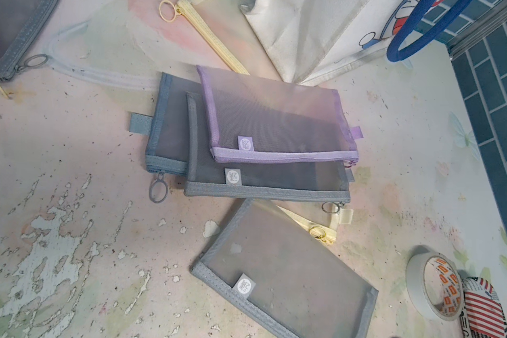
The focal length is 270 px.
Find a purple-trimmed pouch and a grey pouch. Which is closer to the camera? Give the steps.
Purple-trimmed pouch: pixel (274, 122), depth ≈ 36.3 cm
Grey pouch: pixel (274, 271), depth ≈ 32.4 cm
Comparison: 32.4 < 36.3
Closer: grey pouch
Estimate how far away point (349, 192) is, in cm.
38.2
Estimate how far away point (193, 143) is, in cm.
30.5
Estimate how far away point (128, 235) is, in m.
0.28
